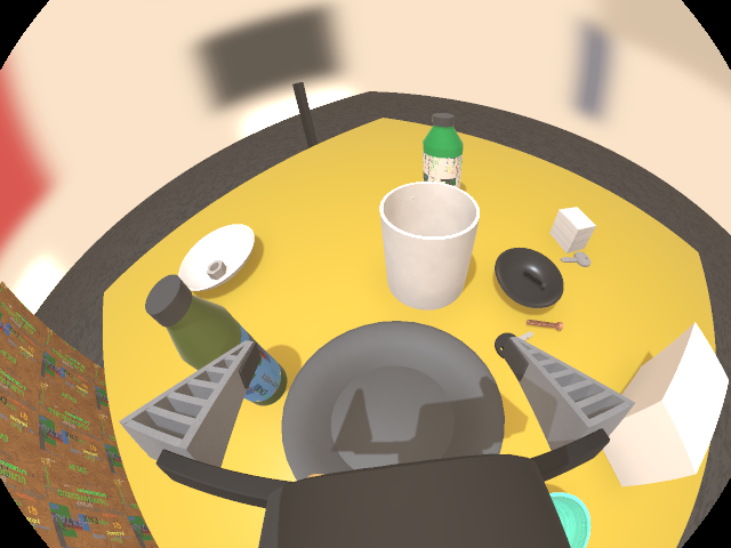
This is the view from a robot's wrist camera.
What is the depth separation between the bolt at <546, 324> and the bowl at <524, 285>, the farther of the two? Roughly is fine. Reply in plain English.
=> Around 0.04 m, I think.
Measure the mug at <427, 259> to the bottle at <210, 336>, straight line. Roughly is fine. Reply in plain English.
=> Approximately 0.17 m.
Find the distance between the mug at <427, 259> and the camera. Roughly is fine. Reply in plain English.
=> The depth is 0.21 m.
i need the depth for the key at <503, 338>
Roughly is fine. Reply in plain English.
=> The key at <503, 338> sits about 0.23 m away.
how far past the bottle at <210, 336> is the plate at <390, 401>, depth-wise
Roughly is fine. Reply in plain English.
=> Something like 0.07 m.
